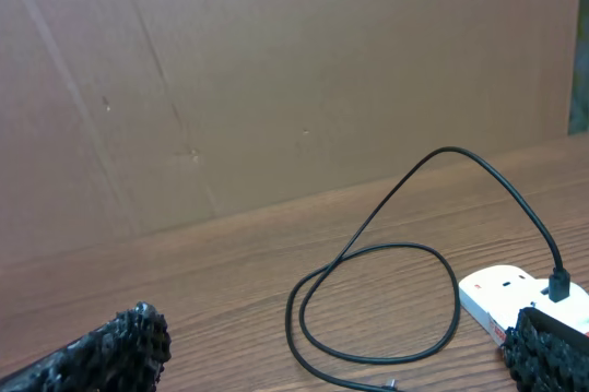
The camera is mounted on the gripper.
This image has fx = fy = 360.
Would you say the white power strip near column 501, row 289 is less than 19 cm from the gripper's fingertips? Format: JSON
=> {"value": false}
